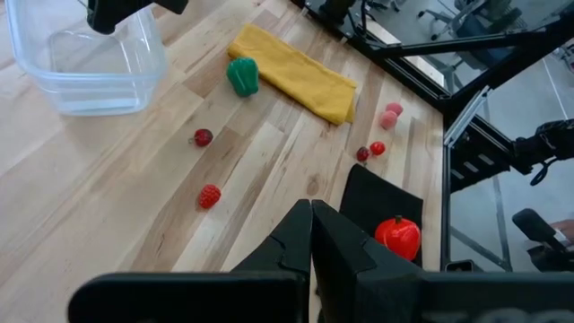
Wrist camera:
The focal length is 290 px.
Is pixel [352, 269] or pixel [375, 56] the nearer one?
pixel [352, 269]
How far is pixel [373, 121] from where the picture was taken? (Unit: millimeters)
568 mm
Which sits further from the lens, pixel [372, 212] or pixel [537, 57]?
pixel [537, 57]
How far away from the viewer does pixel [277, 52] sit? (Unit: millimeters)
522 mm
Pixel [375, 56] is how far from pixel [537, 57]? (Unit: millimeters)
307 mm
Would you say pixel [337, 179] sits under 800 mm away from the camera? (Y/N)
Y
